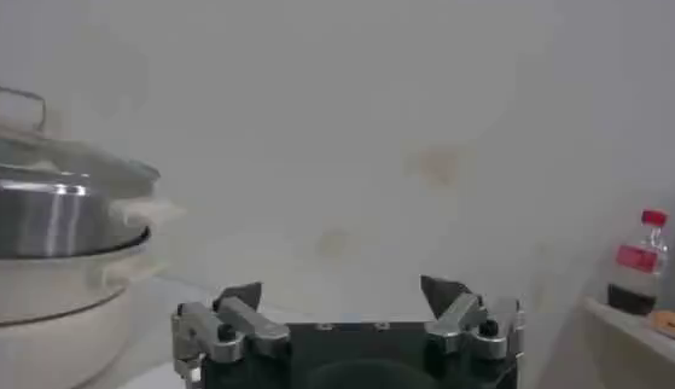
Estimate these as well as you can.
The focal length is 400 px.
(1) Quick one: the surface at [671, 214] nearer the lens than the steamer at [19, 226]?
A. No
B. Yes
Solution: A
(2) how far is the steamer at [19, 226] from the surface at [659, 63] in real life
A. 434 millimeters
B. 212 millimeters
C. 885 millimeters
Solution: C
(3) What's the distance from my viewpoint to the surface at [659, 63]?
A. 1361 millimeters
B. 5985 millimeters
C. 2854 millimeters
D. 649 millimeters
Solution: D
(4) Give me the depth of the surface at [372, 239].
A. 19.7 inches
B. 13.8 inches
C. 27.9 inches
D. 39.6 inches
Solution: C
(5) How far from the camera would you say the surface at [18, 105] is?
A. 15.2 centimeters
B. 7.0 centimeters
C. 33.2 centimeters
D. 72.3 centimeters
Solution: D
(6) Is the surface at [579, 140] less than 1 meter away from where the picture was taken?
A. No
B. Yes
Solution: B
